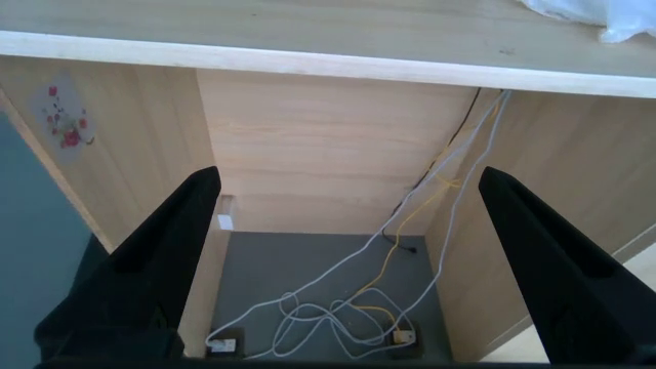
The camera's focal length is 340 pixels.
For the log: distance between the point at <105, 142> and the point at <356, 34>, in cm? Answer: Around 36.9 centimeters, point to point.
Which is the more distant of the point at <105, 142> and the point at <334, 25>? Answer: The point at <105, 142> is further away.
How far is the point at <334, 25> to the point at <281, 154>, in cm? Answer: Close to 70.5 centimeters.
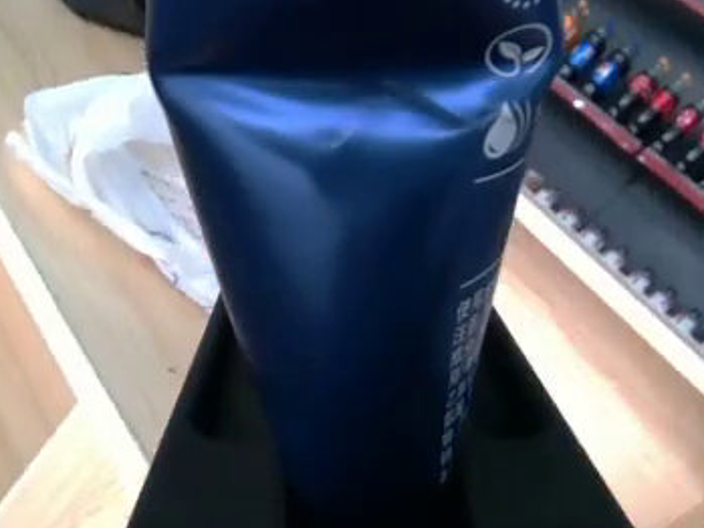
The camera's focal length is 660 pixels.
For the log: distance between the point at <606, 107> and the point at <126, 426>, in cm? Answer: Around 204.3 centimeters, point to point.
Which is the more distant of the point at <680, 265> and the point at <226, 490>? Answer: The point at <680, 265> is further away.
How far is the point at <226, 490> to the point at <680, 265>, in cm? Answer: Close to 213.0 centimeters.
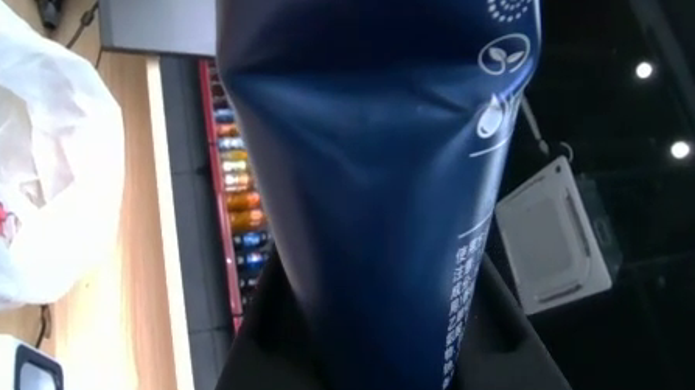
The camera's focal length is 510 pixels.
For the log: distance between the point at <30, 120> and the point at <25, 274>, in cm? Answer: Around 20.0 centimeters, point to point.
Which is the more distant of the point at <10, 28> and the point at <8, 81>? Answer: The point at <8, 81> is further away.
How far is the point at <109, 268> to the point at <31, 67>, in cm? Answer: Close to 32.9 centimeters.
